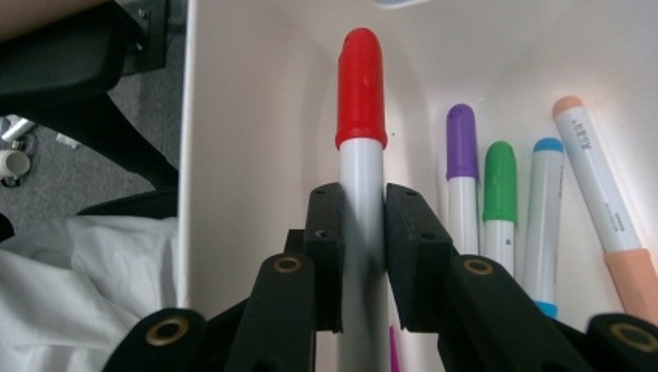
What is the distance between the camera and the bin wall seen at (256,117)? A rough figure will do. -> 0.11 metres
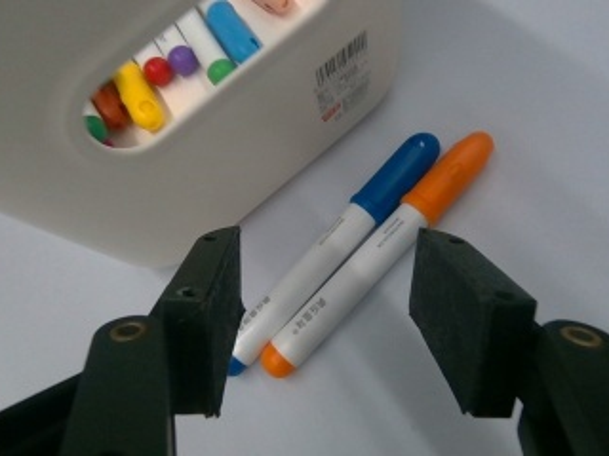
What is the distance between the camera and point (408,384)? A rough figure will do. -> 0.16 metres
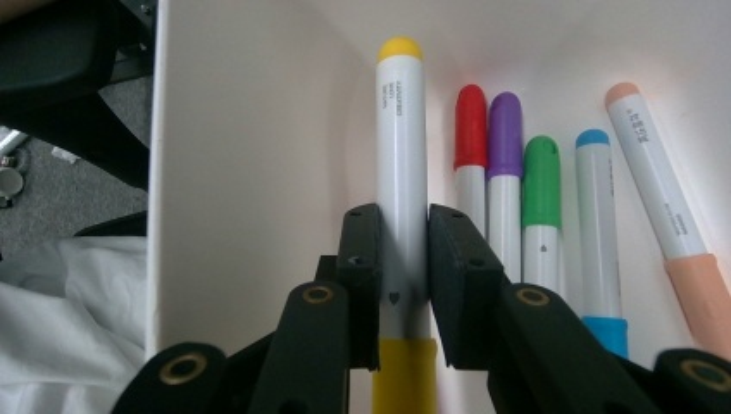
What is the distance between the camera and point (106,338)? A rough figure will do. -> 0.29 metres
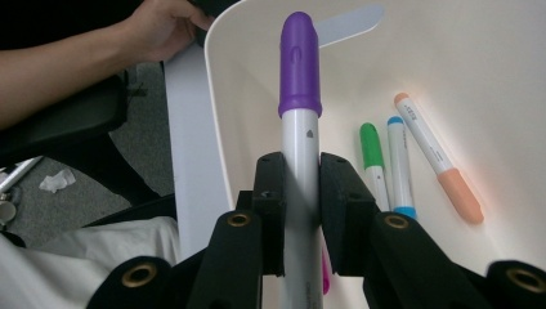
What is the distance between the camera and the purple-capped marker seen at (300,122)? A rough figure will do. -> 0.10 metres
